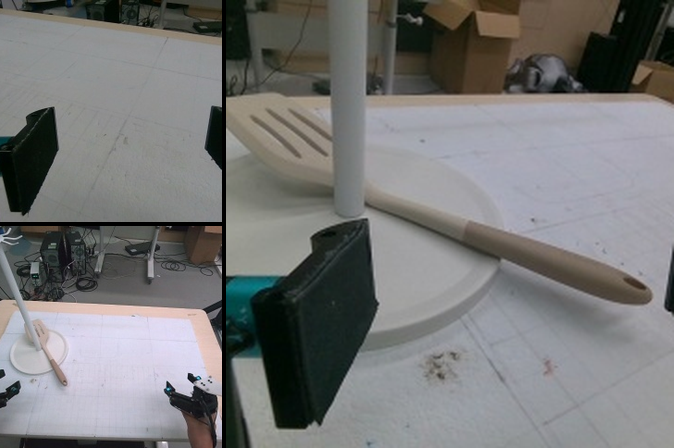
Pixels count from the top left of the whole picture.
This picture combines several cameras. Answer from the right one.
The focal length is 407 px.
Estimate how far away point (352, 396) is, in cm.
18.0
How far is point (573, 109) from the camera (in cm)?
59.7
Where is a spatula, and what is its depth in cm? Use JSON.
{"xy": [479, 232], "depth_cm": 25.8}
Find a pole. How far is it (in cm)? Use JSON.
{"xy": [348, 103], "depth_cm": 22.3}
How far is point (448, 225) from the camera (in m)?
0.265
